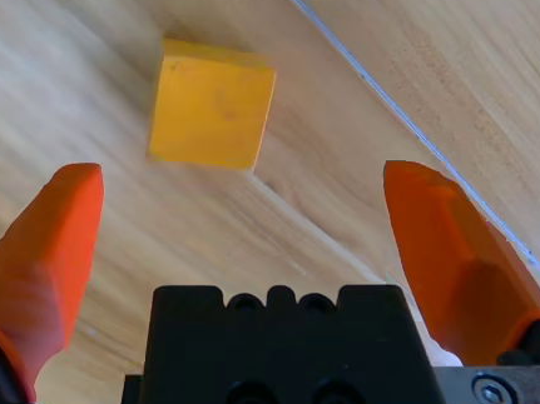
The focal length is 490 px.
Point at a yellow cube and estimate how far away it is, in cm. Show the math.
Pixel: (216, 90)
Edge pixels: (155, 97), (265, 115)
Size in pixels = √((265 − 155)² + (115 − 97)²) = 111 px
Actual size ≈ 3.9 cm
Distance = focal length × actual size ÷ size in pixels = 490 × 3.9 ÷ 111 = 17.2 cm
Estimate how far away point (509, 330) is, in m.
0.10
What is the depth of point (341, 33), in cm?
20.8
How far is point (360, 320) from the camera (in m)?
0.08
